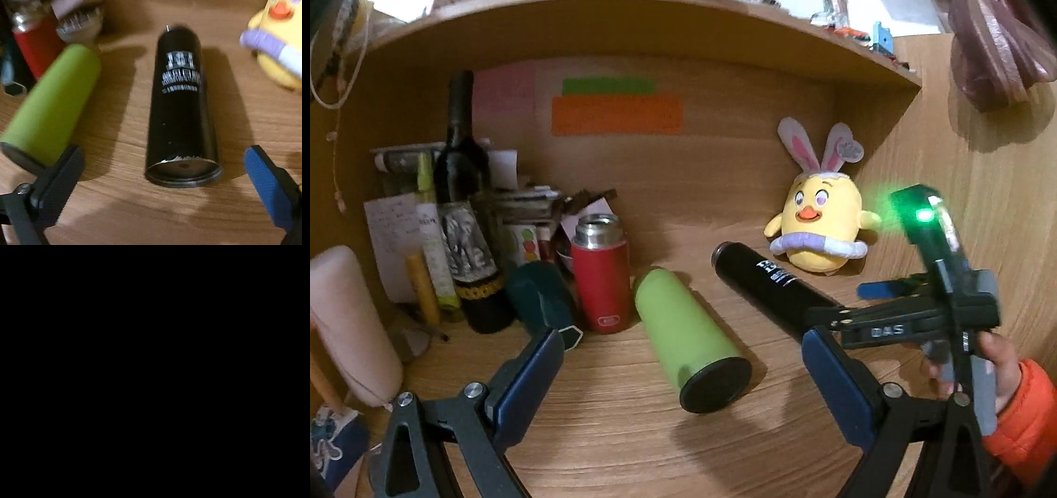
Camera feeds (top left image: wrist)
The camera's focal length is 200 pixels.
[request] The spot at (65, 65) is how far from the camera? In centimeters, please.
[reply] 21.4 centimeters
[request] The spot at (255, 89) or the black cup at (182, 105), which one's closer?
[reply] the black cup at (182, 105)
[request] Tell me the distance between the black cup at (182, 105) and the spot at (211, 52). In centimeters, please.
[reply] 18.9 centimeters
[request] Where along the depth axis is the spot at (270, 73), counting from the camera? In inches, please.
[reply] 8.6 inches
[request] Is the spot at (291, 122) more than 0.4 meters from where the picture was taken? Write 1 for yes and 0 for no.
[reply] 0
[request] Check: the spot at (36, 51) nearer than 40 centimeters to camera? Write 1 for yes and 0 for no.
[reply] 1
